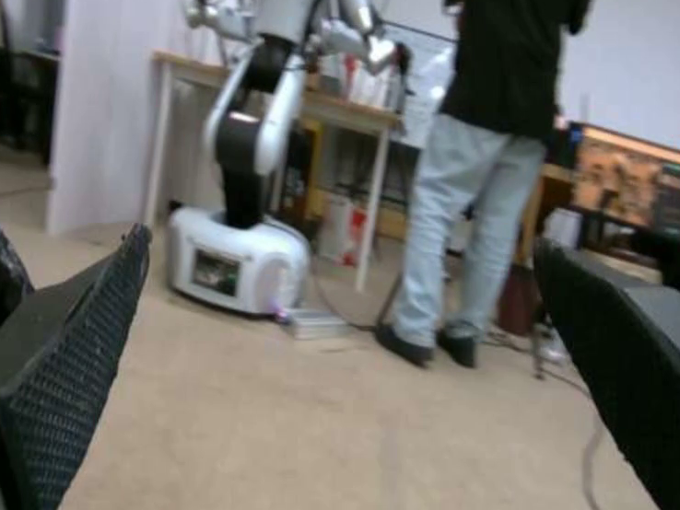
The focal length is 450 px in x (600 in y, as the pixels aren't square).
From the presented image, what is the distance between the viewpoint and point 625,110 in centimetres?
433.7

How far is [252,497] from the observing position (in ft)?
2.612

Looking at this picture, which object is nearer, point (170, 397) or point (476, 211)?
point (170, 397)

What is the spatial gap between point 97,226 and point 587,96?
4260 mm

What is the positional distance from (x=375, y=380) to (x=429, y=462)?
35.2cm

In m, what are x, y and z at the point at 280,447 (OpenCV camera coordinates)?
(-0.129, 0.309, 0.953)

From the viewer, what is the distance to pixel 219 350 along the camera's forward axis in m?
1.273

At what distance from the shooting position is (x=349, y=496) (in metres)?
0.876

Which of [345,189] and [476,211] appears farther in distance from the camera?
[345,189]

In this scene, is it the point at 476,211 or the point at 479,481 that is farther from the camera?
the point at 476,211

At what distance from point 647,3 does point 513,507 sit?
14.947ft

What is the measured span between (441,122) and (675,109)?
3872mm

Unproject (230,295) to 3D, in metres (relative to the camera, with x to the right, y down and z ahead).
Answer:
(-0.370, 0.101, 1.496)

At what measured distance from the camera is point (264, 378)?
1.204 meters

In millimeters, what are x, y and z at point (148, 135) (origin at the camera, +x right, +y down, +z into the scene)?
(-986, -461, 2259)

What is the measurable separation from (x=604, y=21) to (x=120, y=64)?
167.01 inches

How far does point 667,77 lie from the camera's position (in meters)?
4.275

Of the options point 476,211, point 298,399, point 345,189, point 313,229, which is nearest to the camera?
point 298,399

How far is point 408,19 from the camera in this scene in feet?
14.339

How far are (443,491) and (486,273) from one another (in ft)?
2.847

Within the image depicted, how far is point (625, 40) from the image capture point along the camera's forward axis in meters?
4.287

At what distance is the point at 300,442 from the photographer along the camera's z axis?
990 mm

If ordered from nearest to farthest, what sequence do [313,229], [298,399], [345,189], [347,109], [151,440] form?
[151,440] → [298,399] → [347,109] → [313,229] → [345,189]
